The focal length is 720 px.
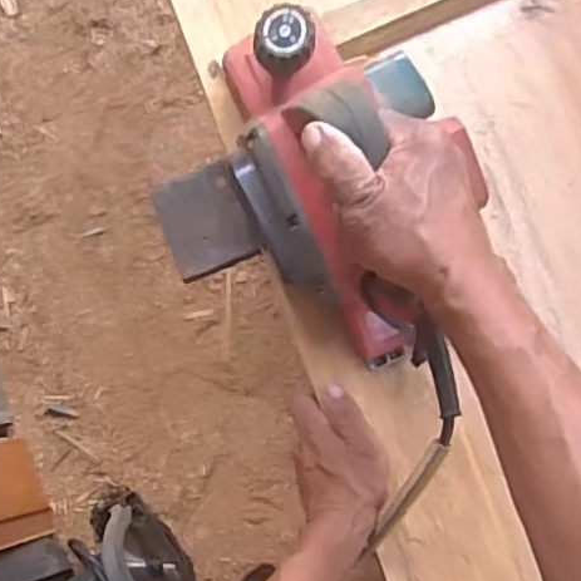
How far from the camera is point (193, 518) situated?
1.26m

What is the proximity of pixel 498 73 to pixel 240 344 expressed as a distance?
30.82 inches

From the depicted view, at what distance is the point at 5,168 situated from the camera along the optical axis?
135.4 centimetres

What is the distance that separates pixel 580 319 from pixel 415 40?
0.843ft

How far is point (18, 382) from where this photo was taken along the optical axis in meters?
1.27

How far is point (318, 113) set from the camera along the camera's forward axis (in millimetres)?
473

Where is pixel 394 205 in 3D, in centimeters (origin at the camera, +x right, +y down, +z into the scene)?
(5.6, -4.4, 44.0)

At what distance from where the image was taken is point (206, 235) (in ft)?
2.13

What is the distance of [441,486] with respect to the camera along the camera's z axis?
23.03 inches

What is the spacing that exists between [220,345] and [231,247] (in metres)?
0.70

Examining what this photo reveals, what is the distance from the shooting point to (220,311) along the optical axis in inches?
52.41

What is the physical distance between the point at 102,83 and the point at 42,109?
12.5 centimetres

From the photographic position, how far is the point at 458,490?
1.925 feet

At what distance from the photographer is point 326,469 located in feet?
1.83

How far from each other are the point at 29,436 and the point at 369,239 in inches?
39.28

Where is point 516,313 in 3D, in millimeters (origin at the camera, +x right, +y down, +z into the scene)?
(121, 16, 421)

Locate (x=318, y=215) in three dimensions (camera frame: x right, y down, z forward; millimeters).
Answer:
(16, -48, 528)

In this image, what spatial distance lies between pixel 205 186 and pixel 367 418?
24.6 centimetres
